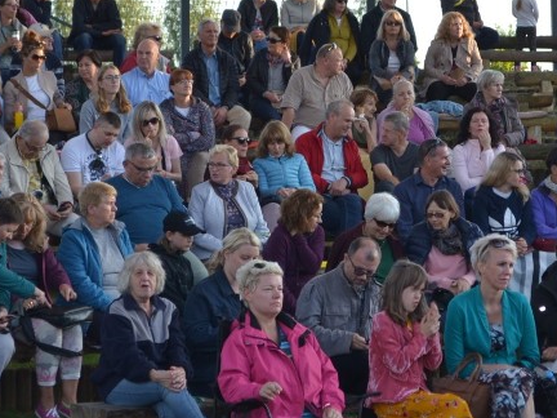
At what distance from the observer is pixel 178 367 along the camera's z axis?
8399 mm

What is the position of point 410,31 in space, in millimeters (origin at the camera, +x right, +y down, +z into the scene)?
(1266, -1700, 15745)

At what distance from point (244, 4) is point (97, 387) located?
8.51 m

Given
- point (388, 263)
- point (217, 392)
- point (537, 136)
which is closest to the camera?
point (217, 392)

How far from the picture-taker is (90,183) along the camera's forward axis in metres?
9.71

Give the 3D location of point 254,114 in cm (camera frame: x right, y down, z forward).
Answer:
(-21, -84, 1456)

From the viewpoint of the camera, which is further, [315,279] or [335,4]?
[335,4]

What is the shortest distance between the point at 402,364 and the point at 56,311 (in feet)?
6.99

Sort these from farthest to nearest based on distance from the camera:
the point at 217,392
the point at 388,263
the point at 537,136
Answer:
1. the point at 537,136
2. the point at 388,263
3. the point at 217,392

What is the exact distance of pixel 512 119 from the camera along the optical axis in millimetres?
13166

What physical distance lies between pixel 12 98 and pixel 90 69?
0.66 metres

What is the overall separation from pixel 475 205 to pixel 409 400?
299 centimetres

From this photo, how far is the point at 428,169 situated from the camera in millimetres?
10851

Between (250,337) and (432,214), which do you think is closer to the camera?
(250,337)

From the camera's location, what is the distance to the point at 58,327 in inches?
358

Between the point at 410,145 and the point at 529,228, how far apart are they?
179 centimetres

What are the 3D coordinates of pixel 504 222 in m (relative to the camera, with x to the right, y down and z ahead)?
(1.46, 0.09, 10.63)

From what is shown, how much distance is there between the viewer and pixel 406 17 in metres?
15.8

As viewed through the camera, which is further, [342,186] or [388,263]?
[342,186]

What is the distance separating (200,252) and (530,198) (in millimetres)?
2201

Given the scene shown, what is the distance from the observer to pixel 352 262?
340 inches

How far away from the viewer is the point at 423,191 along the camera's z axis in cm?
1079

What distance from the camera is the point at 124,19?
2059 centimetres
